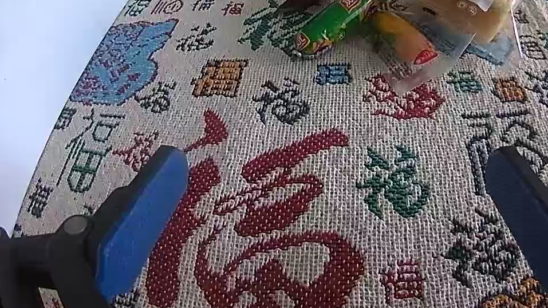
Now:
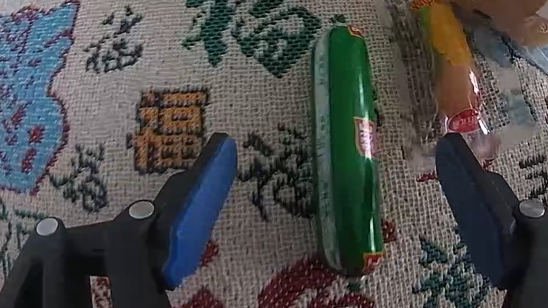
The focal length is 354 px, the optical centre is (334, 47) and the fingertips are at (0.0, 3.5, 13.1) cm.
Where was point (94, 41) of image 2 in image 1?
[184, 37]
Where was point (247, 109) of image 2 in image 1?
[268, 70]
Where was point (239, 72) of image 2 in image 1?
[268, 53]
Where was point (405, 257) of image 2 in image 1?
[353, 158]
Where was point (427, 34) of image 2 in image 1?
[381, 21]
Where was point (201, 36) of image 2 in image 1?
[249, 37]
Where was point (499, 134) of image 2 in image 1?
[443, 95]
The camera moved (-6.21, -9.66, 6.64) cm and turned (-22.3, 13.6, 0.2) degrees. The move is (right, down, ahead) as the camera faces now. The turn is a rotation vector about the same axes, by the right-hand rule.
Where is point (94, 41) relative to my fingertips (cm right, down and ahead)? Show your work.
In image 1: (184, 37)
Lens distortion: large, but it mostly cancels out here
With the camera's turn undone = (184, 37) rotated by (22.3, -13.6, -0.2) degrees = (47, -124)
Shift in y = -124 - 41 = -165 px
Pixels from centre = -124 - 47 = -171 px
Depth = (focal length * move down - pixels from centre * move ahead) / shift = (354 * (-9.66) - (-171) * 6.64) / (-165) = (-3419.64 - (-1135.44)) / (-165) = -2284.2 / (-165) = 13.8 cm
Right of the camera ≈ -11.3 cm
Down from the camera ≈ -0.3 cm
From the fingertips = (right, down, depth) - fingertips = (-11.3, -0.3, 13.8) - (0.0, 3.5, 13.1) = (-11.3, -3.8, 0.7) cm
Between the fingers? no
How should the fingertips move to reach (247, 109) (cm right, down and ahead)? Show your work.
In image 1: (268, 70)
Lens distortion: small
With the camera's turn undone = (268, 70) rotated by (22.3, -13.6, -0.2) degrees = (167, -76)
Shift in y = -76 - 109 = -185 px
Pixels from centre = -76 - 47 = -123 px
Depth = (focal length * move down - pixels from centre * move ahead) / shift = (354 * (-9.66) - (-123) * 6.64) / (-185) = (-3419.64 - (-816.72)) / (-185) = -2602.92 / (-185) = 14.1 cm
Right of the camera ≈ -3.6 cm
Down from the camera ≈ 2.6 cm
From the fingertips = (right, down, depth) - fingertips = (-3.6, 2.6, 14.1) - (0.0, 3.5, 13.1) = (-3.6, -0.9, 1.0) cm
Between the fingers? maybe
